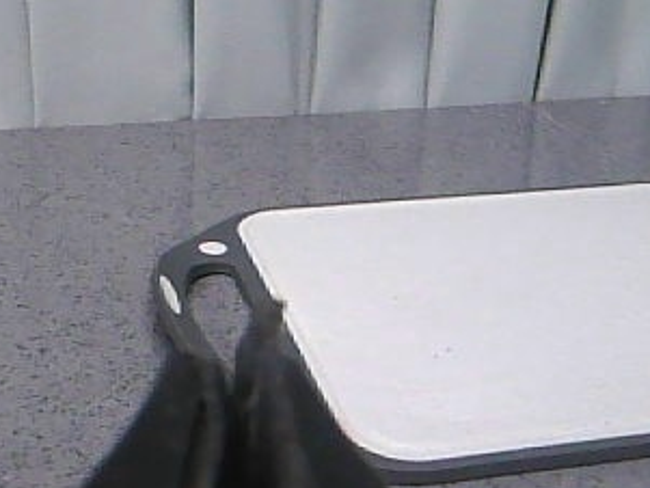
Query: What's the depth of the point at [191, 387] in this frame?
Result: 0.114 metres
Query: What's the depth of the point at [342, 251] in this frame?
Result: 0.568 metres
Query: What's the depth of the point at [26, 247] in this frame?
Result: 0.565 metres
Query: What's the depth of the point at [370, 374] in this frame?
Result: 0.462 metres
